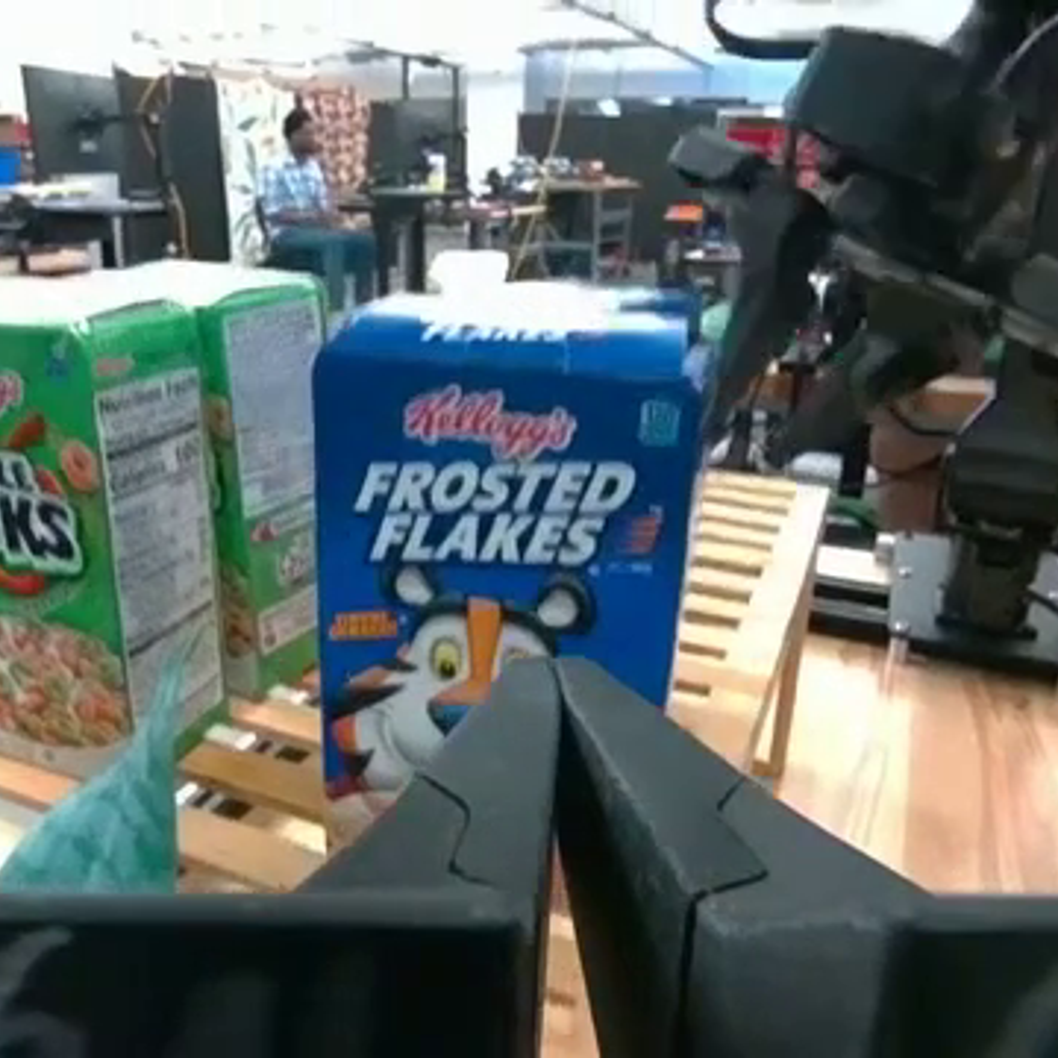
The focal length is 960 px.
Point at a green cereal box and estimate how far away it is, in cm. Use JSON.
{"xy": [27, 371], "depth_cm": 21.6}
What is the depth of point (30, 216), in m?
4.04
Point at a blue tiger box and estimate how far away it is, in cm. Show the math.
Pixel: (509, 407)
Endpoints: (317, 567), (684, 557)
Apparent size = √((684 - 317)² + (567 - 557)²) = 367 px
True size ≈ 7.4 cm
Depth = focal length · true size / apparent size = 960 · 7.4 / 367 = 19.4 cm
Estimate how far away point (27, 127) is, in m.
4.37
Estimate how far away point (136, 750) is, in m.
0.18
